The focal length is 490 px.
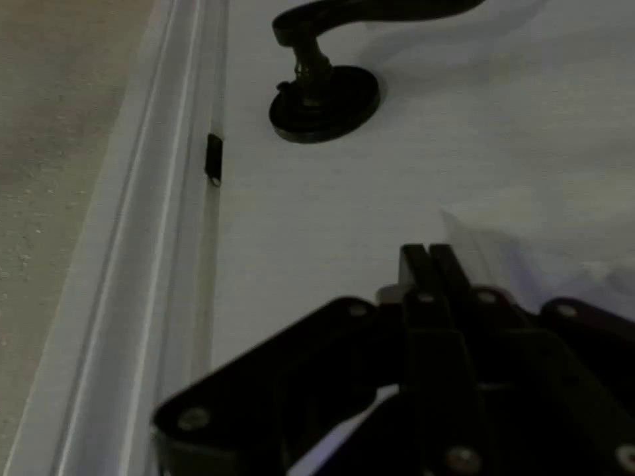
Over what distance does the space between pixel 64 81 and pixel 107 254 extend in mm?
266

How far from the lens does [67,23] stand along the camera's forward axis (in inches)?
21.95

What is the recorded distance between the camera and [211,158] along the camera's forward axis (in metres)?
0.30

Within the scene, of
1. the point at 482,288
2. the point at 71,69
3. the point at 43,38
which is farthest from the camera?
the point at 43,38

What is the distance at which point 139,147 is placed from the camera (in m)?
0.31

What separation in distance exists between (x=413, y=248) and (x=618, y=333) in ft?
0.23

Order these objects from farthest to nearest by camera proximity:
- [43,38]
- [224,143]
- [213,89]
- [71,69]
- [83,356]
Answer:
[43,38] > [71,69] > [213,89] > [224,143] > [83,356]

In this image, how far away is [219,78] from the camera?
361 millimetres

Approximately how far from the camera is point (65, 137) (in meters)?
0.37

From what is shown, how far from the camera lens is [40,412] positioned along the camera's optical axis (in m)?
0.21

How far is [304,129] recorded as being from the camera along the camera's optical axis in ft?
0.93

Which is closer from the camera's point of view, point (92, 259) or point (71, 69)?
point (92, 259)

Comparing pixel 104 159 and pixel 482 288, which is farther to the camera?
pixel 104 159

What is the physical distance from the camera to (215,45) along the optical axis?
39.7 cm

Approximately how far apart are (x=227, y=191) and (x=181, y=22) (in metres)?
0.23

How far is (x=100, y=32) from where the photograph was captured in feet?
1.66

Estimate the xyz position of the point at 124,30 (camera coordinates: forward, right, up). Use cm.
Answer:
(49.2, -19.0, 20.6)

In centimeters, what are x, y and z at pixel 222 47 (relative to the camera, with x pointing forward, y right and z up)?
(39.5, -7.6, 15.3)

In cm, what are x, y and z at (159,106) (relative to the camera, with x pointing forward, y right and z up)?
(34.1, -10.9, 9.0)

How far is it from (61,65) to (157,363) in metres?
0.38

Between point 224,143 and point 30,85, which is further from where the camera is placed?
point 30,85

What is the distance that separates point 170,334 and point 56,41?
44.0 cm

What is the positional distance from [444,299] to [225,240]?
0.15 meters
